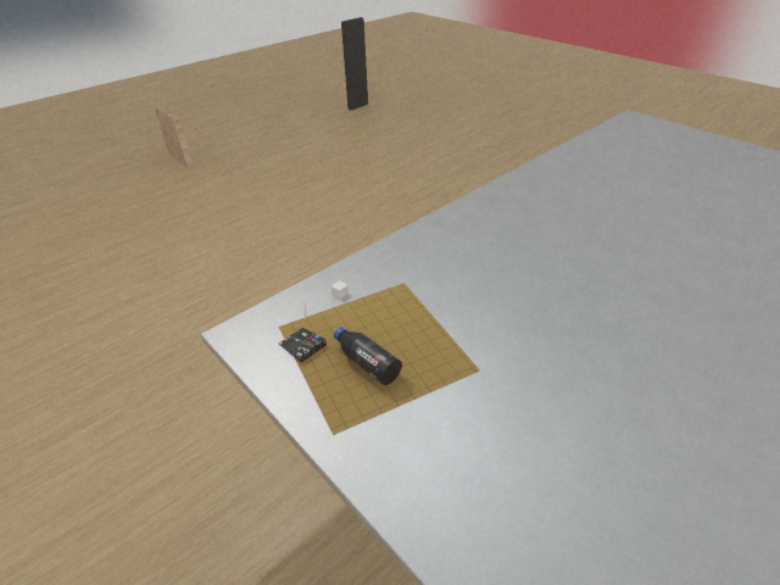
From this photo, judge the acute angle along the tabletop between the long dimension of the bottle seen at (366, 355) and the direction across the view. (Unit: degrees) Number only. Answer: 45
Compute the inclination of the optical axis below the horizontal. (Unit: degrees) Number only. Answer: 40
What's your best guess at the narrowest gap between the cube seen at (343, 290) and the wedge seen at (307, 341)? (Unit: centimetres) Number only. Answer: 12.3
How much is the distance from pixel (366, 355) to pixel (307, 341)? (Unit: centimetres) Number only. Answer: 15.8
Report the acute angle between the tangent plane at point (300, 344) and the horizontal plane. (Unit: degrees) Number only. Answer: 13
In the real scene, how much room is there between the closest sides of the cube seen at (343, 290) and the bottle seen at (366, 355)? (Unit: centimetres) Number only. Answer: 13.4
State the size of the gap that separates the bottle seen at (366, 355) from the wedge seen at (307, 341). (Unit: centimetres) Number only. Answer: 1.9
